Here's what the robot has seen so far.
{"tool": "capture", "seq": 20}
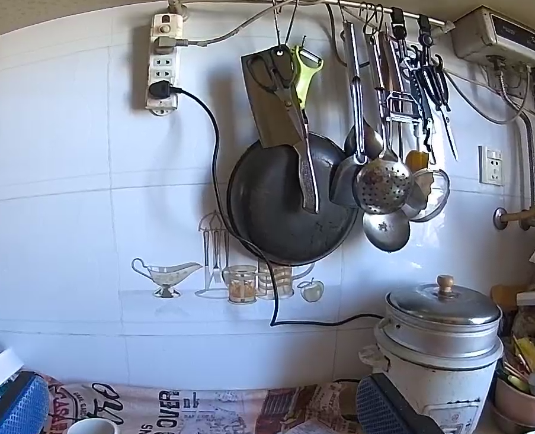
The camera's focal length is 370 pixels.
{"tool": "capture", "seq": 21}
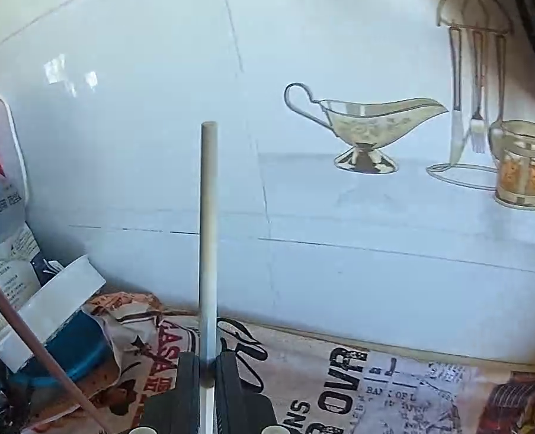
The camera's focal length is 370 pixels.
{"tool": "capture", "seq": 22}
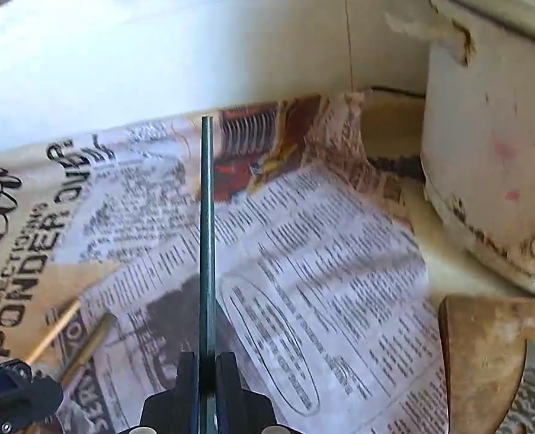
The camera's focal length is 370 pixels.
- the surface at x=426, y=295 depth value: 26.0 cm
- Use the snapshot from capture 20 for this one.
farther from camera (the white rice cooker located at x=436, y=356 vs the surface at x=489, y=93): The surface at x=489, y=93
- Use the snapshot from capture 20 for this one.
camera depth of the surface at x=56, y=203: 63.5 cm
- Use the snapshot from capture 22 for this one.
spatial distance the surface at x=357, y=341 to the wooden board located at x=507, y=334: 11.8 cm
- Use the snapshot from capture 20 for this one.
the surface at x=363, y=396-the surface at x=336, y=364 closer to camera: The surface at x=363, y=396
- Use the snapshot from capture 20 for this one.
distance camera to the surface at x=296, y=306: 71.4 cm
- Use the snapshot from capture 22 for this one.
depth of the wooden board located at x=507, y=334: 21.5 cm
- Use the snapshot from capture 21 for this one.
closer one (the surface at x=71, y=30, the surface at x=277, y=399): The surface at x=71, y=30
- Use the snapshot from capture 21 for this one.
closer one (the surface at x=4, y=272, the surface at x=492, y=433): The surface at x=492, y=433
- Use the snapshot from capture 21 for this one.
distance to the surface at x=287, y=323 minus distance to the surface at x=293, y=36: 16.2 cm
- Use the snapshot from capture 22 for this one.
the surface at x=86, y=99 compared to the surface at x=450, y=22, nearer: The surface at x=450, y=22
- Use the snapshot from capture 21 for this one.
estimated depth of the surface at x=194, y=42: 29.9 cm
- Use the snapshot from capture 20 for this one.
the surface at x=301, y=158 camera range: 58.8 cm
